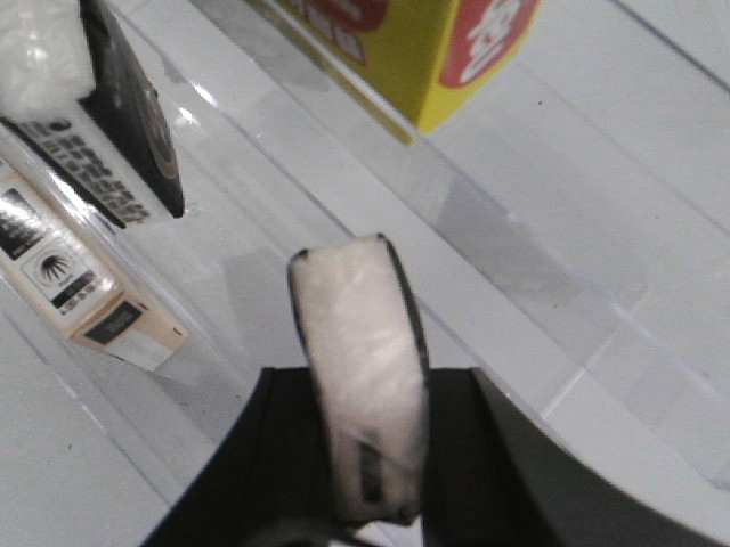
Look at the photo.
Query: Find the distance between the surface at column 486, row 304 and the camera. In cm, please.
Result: 27.8 cm.
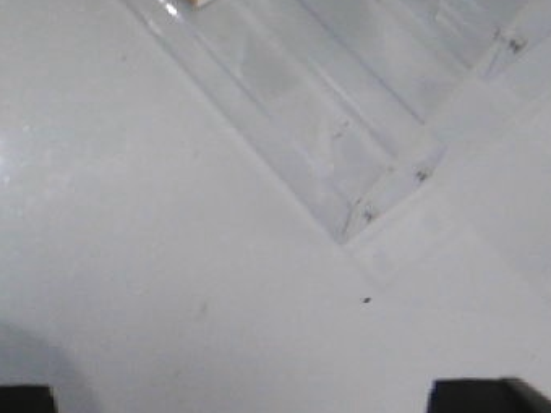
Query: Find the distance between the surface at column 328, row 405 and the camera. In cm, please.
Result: 32.6 cm.
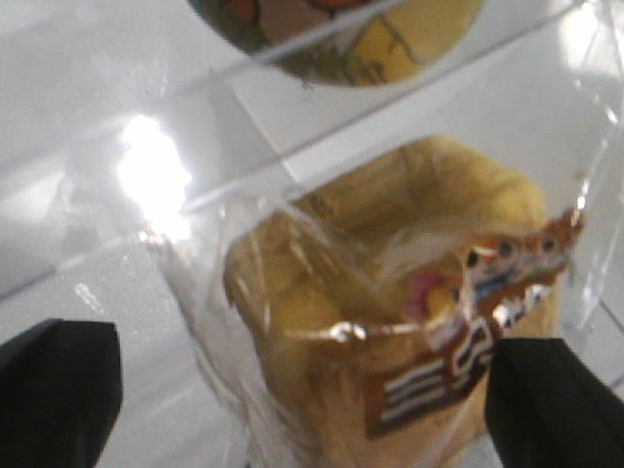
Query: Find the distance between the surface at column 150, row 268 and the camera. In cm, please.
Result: 30.0 cm.
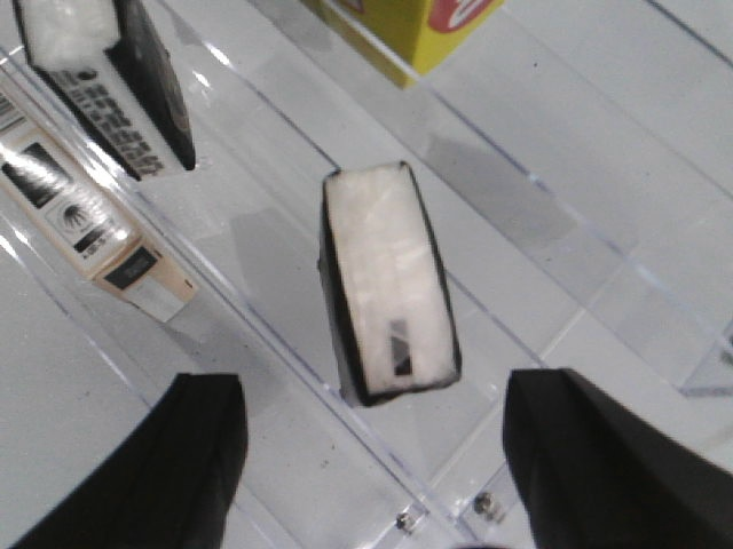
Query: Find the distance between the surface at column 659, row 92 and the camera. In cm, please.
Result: 32.7 cm.
